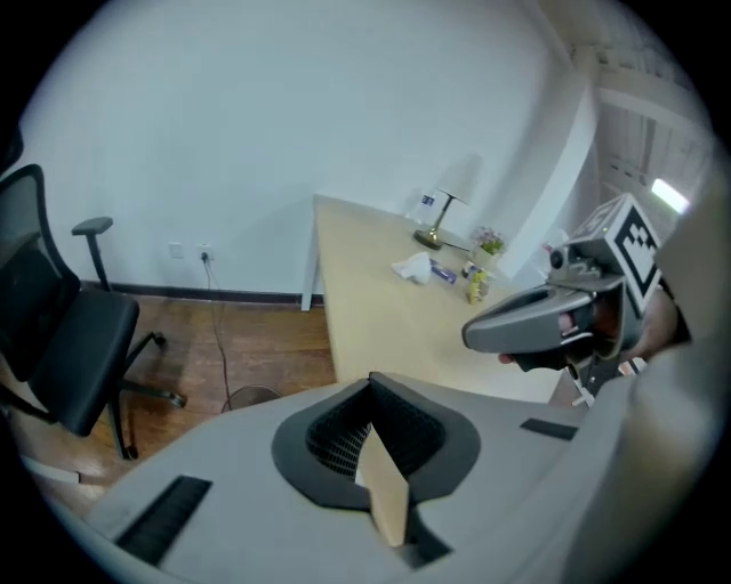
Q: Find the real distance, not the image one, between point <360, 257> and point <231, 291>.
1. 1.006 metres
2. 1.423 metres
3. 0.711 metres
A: 1
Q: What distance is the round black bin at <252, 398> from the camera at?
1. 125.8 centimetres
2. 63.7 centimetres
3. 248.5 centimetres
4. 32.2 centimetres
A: 2
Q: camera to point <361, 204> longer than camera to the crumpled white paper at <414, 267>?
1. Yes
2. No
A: 1
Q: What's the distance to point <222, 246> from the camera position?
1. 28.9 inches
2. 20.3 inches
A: 1
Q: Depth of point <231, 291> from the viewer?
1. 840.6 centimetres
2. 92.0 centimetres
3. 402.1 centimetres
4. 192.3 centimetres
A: 2
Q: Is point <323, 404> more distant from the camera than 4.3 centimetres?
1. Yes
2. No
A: 1
